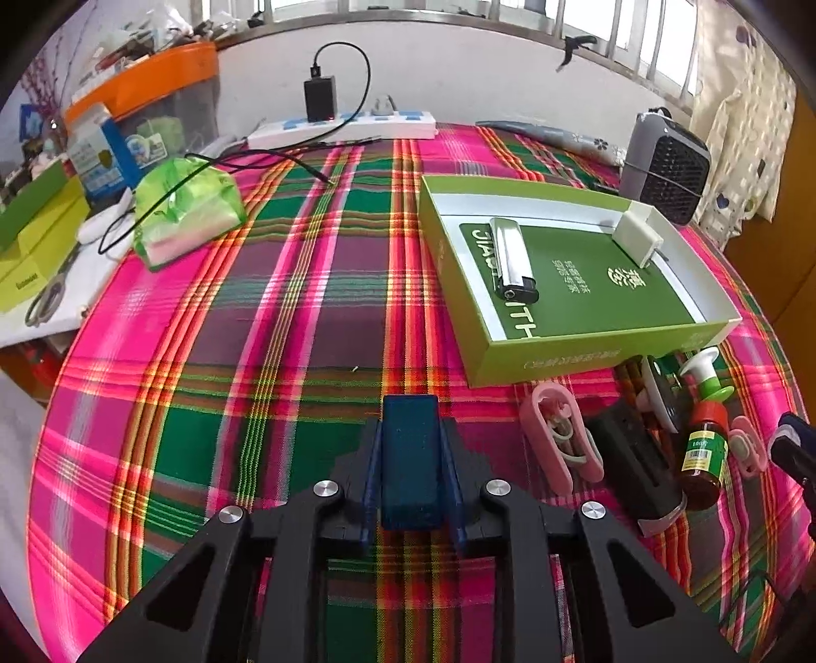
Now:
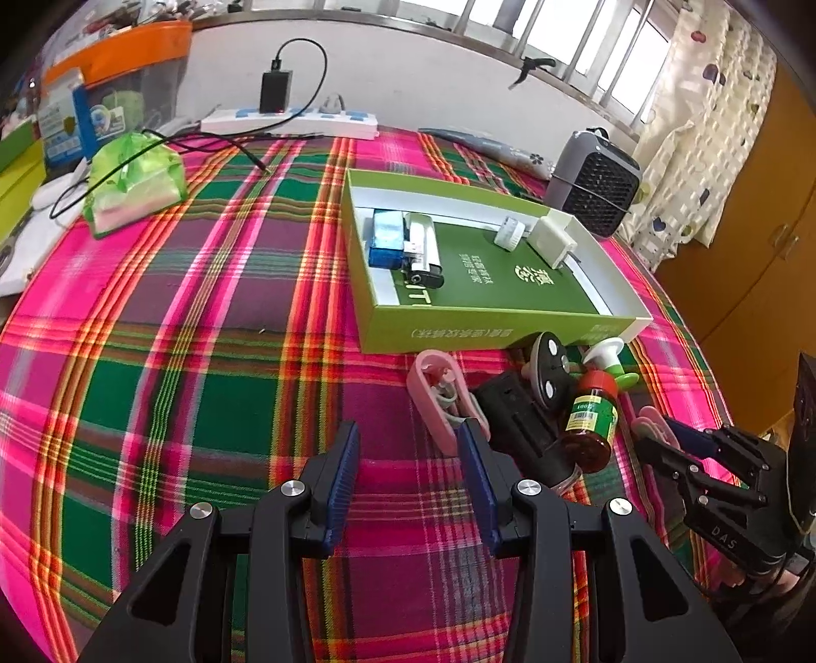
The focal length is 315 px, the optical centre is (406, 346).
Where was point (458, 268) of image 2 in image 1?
[554, 277]
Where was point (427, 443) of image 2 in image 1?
[542, 486]
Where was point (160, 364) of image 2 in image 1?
[242, 411]
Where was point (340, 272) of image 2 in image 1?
[432, 292]
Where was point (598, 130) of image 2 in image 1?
[660, 110]
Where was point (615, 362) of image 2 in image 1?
[711, 374]
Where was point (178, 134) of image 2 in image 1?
[225, 153]
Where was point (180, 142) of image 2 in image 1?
[229, 162]
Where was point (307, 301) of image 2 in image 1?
[401, 330]
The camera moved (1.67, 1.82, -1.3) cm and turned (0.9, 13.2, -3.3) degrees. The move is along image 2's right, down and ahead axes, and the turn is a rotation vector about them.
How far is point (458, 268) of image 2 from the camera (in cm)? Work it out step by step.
In image 1: (554, 277)
Lens distortion: too large to triangulate
Estimated depth ~ 21.9 cm
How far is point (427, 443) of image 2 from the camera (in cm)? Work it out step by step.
In image 1: (542, 486)
Lens distortion: too large to triangulate
Estimated depth ~ 13.8 cm
